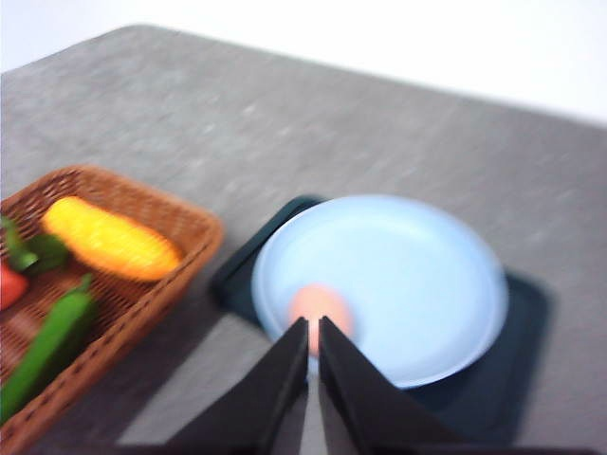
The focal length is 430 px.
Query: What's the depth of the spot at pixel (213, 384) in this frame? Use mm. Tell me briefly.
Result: The spot at pixel (213, 384) sits about 316mm away.
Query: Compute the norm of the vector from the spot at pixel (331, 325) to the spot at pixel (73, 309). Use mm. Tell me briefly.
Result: ~266mm
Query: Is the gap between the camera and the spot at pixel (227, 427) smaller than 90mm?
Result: yes
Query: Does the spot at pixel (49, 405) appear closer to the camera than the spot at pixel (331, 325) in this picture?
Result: no
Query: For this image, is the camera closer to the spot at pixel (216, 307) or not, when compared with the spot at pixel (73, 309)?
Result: no
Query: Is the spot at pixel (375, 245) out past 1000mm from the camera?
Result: no
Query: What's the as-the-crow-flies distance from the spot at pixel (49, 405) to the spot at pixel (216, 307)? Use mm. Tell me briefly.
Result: Around 145mm, point to point.
